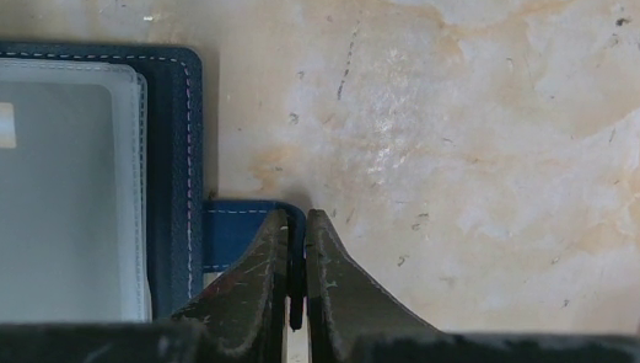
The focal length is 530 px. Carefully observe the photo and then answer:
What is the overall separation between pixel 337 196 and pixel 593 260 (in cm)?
9.0

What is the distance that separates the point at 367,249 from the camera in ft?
0.53

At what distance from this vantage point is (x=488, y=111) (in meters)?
0.15

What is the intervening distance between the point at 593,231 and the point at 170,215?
132 mm

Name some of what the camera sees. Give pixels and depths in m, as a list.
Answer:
- grey card [20, 206]: 0.136 m

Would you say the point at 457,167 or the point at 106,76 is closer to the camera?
the point at 106,76

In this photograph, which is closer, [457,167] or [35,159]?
[35,159]

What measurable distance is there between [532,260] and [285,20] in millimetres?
108

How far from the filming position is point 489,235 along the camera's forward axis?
16.7 cm

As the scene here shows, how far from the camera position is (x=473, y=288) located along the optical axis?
0.17 m

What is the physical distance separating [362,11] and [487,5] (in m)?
0.04

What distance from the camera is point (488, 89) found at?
0.501 feet

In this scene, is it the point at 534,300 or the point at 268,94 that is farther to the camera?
the point at 534,300

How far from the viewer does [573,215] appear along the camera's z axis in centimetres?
17.0

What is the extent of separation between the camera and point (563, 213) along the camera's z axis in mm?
169

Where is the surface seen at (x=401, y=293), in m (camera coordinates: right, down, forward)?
(0.025, 0.035, 0.168)

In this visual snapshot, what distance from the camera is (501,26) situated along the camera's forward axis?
5.81 inches

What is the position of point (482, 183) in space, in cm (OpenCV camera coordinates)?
(4.9, 0.1, 16.1)
